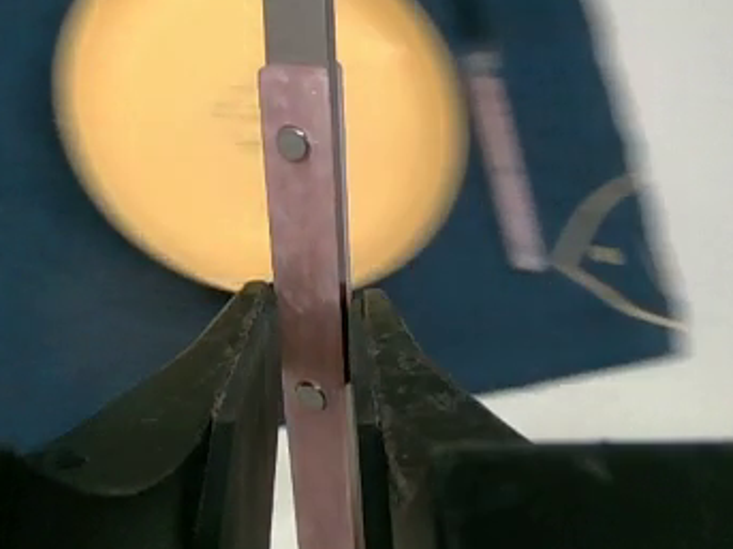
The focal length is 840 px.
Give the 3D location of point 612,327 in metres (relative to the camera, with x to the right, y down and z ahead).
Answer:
(0.139, 0.030, 0.481)

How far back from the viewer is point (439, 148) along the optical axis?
1.445 ft

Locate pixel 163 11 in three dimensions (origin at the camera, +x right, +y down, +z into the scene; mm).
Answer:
(-102, -132, 409)

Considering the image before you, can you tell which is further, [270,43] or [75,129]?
[75,129]

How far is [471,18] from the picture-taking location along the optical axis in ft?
1.614

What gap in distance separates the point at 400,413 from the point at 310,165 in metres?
0.052

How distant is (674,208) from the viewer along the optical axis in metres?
0.524

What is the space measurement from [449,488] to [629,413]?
0.468 m

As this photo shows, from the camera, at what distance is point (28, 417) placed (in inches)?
13.77

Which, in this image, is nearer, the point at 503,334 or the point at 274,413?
the point at 274,413

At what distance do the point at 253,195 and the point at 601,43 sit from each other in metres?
0.264

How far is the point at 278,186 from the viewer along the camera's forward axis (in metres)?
0.132

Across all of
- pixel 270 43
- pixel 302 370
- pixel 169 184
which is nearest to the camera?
pixel 270 43

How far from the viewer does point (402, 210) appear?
0.429 m

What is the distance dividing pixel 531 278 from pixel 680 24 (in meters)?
0.238

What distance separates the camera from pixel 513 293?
1.506ft

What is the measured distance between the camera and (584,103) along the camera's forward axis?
1.677 feet
